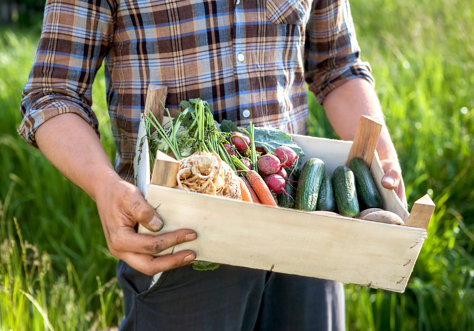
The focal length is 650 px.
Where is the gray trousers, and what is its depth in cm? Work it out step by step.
Position in the image: (229, 300)
Edges: (124, 297), (342, 304)
Apparent size = √((342 - 124)² + (304 - 297)²) = 218 px
Actual size ≈ 41.4 cm
Distance = focal length × actual size / apparent size = 650 × 41.4 / 218 = 123.4 cm
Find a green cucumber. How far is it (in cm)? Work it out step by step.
Position in the image: (309, 184)
Edges: (303, 210), (316, 158)
Apparent size = √((316 - 303)² + (210 - 158)²) = 54 px
Actual size ≈ 9.6 cm
Distance = focal length × actual size / apparent size = 650 × 9.6 / 54 = 115.6 cm
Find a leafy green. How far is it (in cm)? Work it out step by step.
Position in the image: (274, 140)
Edges: (247, 130), (304, 153)
Apparent size = √((304 - 247)² + (153 - 130)²) = 61 px
Actual size ≈ 11.7 cm
Distance = focal length × actual size / apparent size = 650 × 11.7 / 61 = 124.7 cm
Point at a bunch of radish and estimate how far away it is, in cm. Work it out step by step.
Position in the image: (260, 164)
Edges: (228, 135), (290, 196)
Apparent size = √((290 - 228)² + (196 - 135)²) = 87 px
Actual size ≈ 15.9 cm
Distance = focal length × actual size / apparent size = 650 × 15.9 / 87 = 118.8 cm
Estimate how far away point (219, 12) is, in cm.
119.2
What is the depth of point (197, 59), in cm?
119.9
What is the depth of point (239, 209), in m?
1.019
